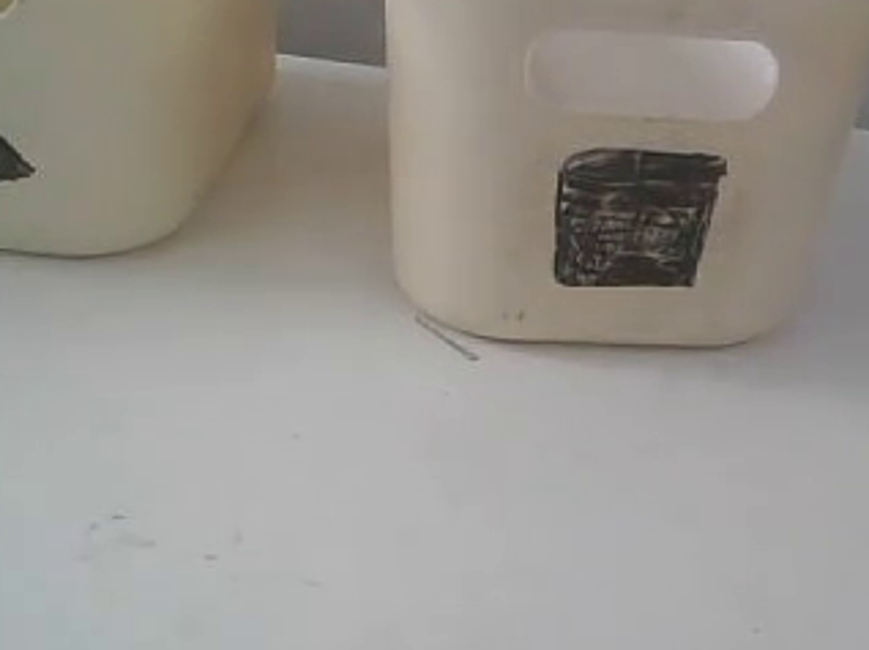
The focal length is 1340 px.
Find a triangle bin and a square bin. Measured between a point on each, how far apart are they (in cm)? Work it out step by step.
Triangle bin: at (9, 66), depth ~ 48.2 cm
Square bin: at (640, 143), depth ~ 44.3 cm
Difference in the image plane ~ 22.4 cm
Depth difference = 48.2 - 44.3 = 3.9 cm
Distance = sqrt(difference in the image plane**2 + depth difference**2) = sqrt(22.4**2 + 3.9**2) = 22.7 cm
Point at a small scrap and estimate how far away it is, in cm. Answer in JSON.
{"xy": [449, 342], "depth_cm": 50.5}
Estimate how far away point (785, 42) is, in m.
0.428
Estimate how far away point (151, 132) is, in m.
0.519
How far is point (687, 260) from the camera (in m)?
0.478
